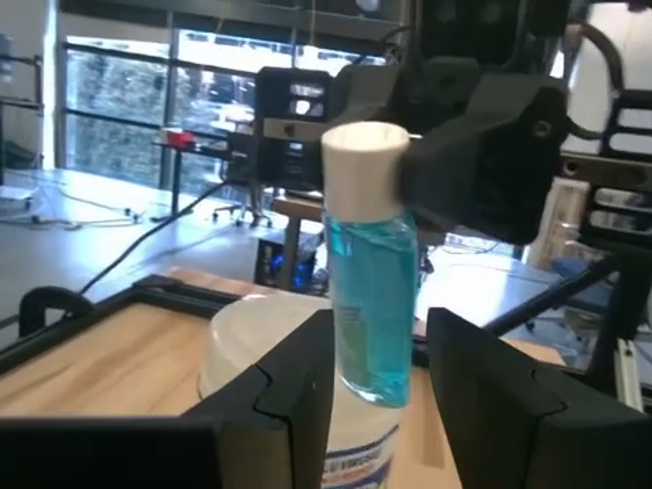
Question: Is the white cap seen at [364, 147] on the gripper's line, within 21 millimetres?
Answer: No.

Question: Is the white-capped blue bottle on the gripper's line, within 30 millimetres?
Answer: Yes.

Question: How far ahead of the fingertips is the white cap seen at [364, 147], measured along the gripper's pointing direction, in mm?
Answer: 13 millimetres.

Question: Give the along-axis distance from the fingertip plane to the white-capped blue bottle. (in mm)
Answer: 15 millimetres.

